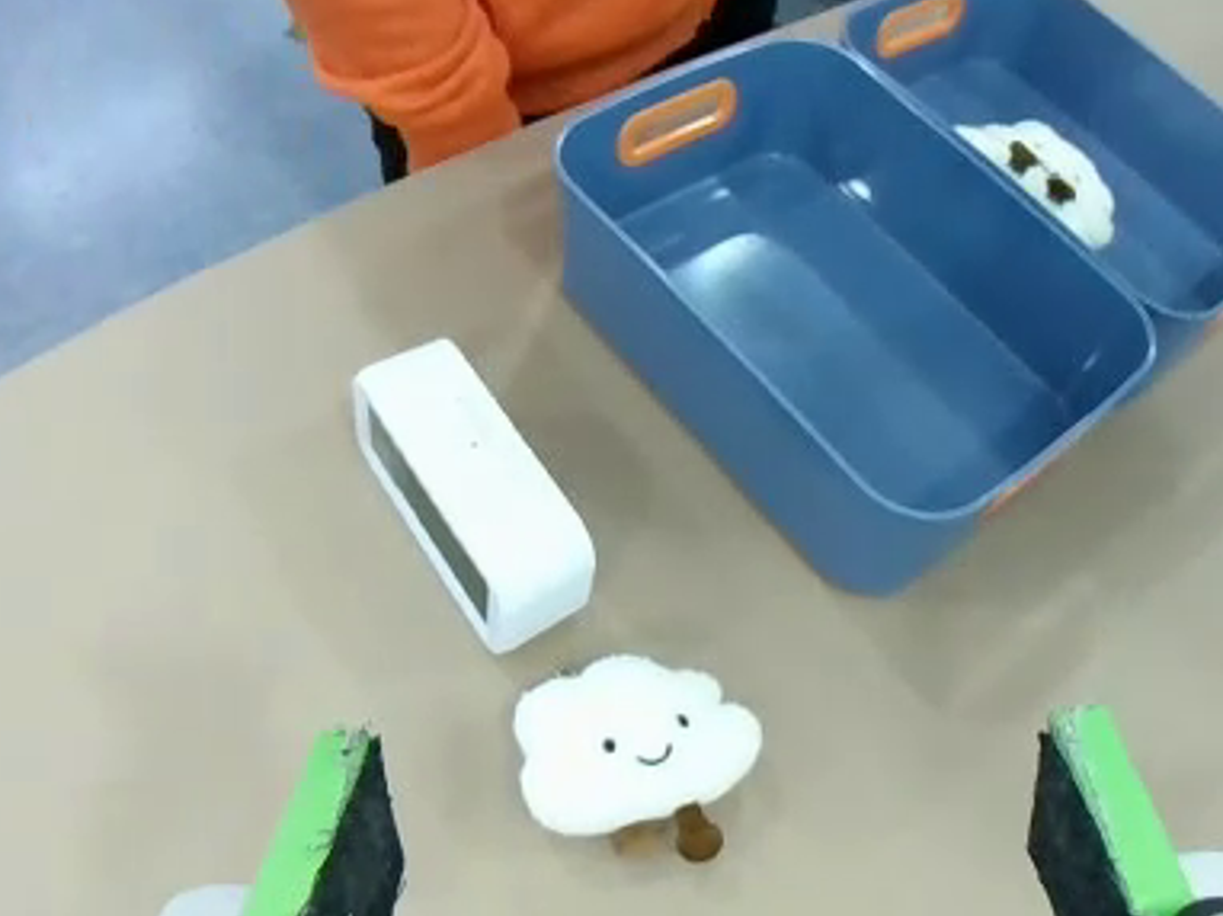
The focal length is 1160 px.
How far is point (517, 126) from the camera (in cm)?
71.5
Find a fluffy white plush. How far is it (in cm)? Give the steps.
Location: (629, 741)
Edge pixels: (521, 766), (745, 710)
Apparent size = √((745 − 521)² + (766 − 710)²) = 231 px
Physical size ≈ 9.6 cm
Depth = focal length × physical size ÷ apparent size = 1160 × 9.6 ÷ 231 = 48.2 cm
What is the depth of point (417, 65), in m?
0.615
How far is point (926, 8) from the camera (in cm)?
71.3
